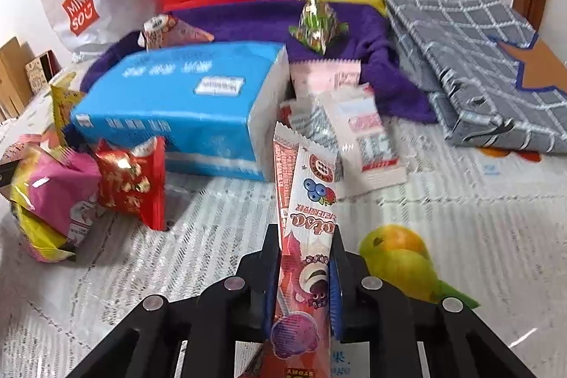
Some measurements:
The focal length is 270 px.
From the camera's view, which of the two is not the rightmost: the pink packet at column 313, row 77 or the blue tissue pack?
A: the blue tissue pack
B: the pink packet
A: the blue tissue pack
If something struck the grey checked cloth at column 447, row 29 on its left as seen in the photo, would the grey checked cloth at column 447, row 29 move toward the middle or the edge of the frame?
A: the middle
B: the edge
B: the edge
Hauling the blue tissue pack over to the pink packet at column 313, row 77, which side of the blue tissue pack is the trailing side, right or left?
A: right
B: left
B: left
